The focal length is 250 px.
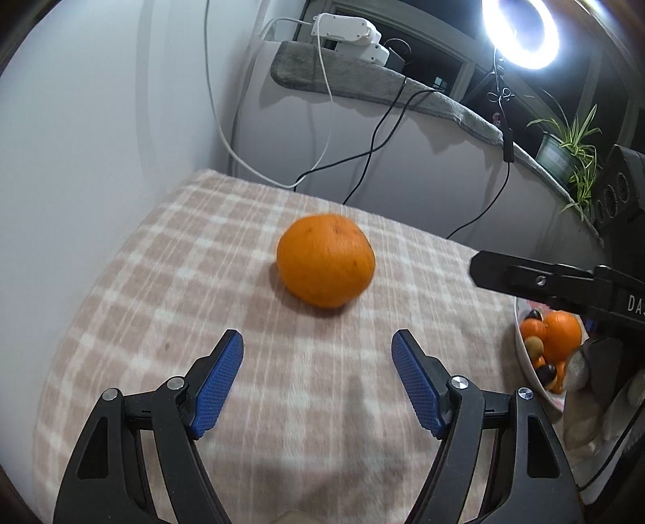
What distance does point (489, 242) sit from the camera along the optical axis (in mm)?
505

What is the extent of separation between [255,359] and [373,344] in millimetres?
85

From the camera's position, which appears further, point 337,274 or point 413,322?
point 413,322

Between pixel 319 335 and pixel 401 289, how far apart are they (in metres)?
0.10

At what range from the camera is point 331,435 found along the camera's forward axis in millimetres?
118

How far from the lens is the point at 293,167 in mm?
427

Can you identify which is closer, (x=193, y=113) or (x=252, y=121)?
(x=193, y=113)

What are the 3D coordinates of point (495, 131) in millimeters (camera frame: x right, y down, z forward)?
(330, -255, 319)

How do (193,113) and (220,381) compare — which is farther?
(193,113)

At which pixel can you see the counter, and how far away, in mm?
[169,257], 175 mm

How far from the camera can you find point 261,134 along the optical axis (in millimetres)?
383

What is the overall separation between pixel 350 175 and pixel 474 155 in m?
0.25

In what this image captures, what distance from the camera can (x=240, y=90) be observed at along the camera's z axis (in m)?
0.32

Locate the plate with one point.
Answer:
(524, 359)

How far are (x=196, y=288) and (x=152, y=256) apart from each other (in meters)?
0.05

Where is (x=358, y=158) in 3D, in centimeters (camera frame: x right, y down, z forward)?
(7.4, -19.6, 40.8)

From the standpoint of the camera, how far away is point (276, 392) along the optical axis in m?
0.13

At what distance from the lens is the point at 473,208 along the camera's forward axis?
0.45 meters

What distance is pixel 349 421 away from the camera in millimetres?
127
